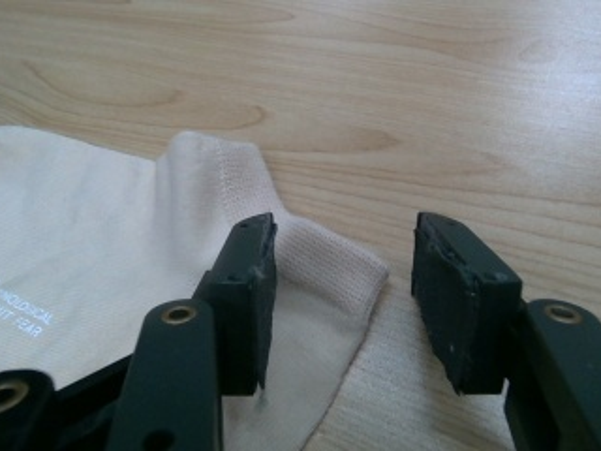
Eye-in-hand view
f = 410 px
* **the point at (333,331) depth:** 11 centimeters.
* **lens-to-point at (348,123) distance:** 15 centimeters.
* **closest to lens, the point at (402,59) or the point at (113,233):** The point at (113,233).
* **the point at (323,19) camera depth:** 18 centimeters.
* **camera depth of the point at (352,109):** 15 centimeters.
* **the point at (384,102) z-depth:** 15 centimeters.
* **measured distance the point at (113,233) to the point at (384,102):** 10 centimeters.
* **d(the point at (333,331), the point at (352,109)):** 8 centimeters.
